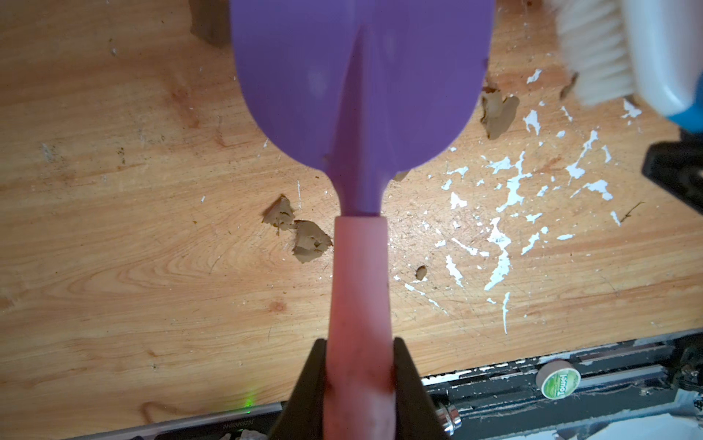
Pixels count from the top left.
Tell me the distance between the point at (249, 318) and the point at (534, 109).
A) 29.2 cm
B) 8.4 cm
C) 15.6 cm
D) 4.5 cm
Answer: A
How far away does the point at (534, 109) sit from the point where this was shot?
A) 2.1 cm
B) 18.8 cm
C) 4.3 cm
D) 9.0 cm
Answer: B
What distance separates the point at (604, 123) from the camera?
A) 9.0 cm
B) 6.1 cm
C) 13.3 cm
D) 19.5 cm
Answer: D
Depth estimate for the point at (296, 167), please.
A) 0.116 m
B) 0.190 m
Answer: B
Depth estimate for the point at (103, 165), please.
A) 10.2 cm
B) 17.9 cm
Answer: B
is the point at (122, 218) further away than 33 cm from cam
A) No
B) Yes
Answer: A
